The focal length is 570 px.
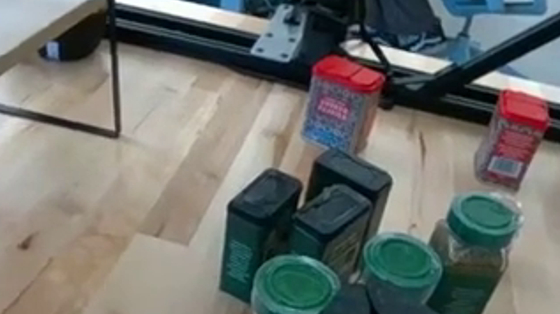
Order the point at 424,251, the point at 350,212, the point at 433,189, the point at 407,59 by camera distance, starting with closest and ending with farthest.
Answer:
the point at 424,251 < the point at 350,212 < the point at 433,189 < the point at 407,59

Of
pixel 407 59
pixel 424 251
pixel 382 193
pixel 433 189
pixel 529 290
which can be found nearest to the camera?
pixel 424 251

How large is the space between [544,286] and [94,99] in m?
0.481

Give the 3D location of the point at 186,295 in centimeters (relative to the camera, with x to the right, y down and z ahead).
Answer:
(-6.8, 10.1, 41.1)

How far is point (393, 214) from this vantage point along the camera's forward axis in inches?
20.63

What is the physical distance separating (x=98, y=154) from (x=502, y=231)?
368 millimetres

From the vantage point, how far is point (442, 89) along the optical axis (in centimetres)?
69.2

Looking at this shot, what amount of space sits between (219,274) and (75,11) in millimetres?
226

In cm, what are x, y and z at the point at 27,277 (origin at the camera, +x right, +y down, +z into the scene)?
(-17.9, 8.6, 40.6)

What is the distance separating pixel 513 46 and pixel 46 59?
532 mm

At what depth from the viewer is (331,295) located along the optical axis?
28.5 cm

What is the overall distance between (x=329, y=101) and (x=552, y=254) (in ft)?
0.842

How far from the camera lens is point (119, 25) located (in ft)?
2.466

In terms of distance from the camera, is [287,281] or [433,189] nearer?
[287,281]

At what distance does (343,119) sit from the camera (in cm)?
57.9

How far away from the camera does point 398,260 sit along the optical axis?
31.3 cm

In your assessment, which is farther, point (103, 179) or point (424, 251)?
point (103, 179)

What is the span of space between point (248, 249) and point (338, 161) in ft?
0.328

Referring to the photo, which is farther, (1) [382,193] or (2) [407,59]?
(2) [407,59]

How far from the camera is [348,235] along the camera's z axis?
0.387 m

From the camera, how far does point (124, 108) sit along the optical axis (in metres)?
0.618

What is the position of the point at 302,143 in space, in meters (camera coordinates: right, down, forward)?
(0.025, -0.013, 0.607)

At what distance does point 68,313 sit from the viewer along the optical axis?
385mm
